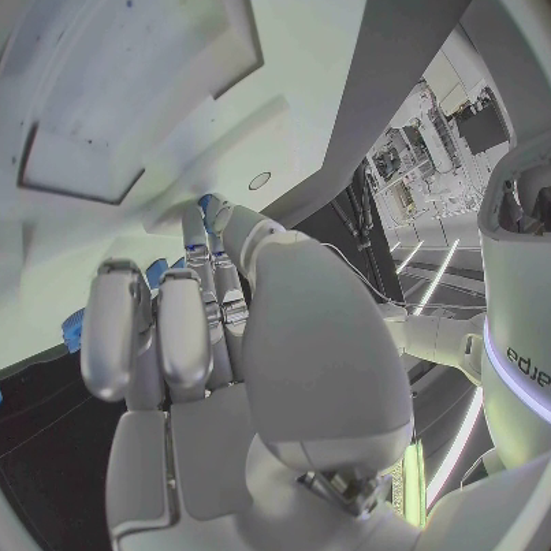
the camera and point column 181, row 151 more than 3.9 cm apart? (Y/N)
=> Y
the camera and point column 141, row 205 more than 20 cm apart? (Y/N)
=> N
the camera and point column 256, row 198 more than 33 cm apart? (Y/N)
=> N
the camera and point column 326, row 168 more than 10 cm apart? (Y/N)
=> Y
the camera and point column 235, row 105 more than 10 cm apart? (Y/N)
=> N
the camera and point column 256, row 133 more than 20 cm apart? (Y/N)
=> N
